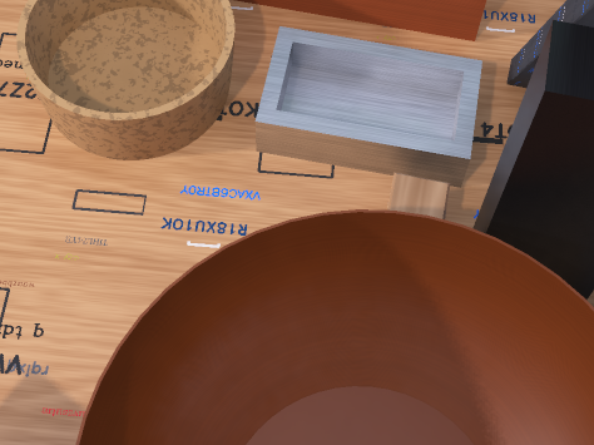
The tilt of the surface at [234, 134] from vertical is 90°.
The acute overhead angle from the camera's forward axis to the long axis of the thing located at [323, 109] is 81°.
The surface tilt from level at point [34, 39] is 85°.
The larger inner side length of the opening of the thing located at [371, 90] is 9.1 centimeters.
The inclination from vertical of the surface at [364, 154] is 0°.
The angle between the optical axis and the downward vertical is 27°.
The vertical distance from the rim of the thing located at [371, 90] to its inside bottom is 2.0 centimeters.
